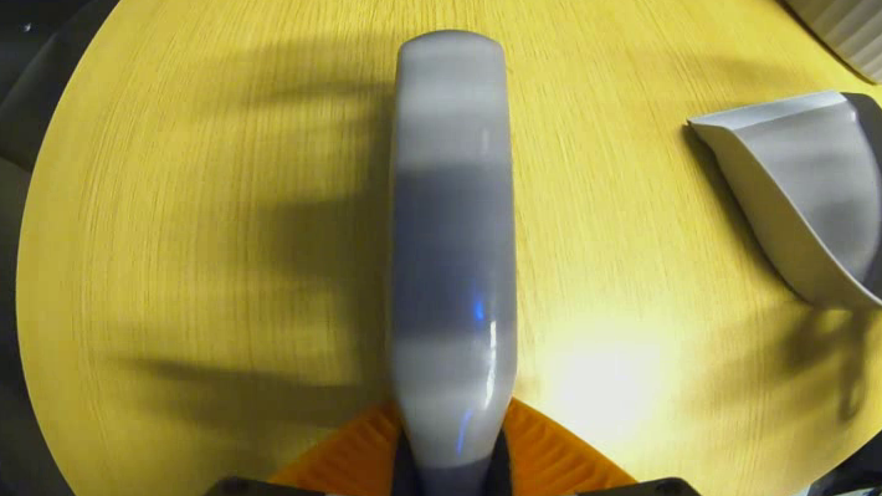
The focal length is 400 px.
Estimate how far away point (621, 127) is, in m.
0.173
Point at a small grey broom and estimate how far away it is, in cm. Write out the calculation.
Pixel: (454, 236)
Endpoints: (390, 344), (516, 344)
Apparent size = 516 - 390 = 126 px
Physical size ≈ 3.3 cm
Depth = focal length × physical size / apparent size = 400 × 3.3 / 126 = 10.5 cm
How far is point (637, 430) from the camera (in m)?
0.130
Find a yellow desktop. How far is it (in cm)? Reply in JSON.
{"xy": [220, 200], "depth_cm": 15.6}
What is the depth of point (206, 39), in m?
0.188
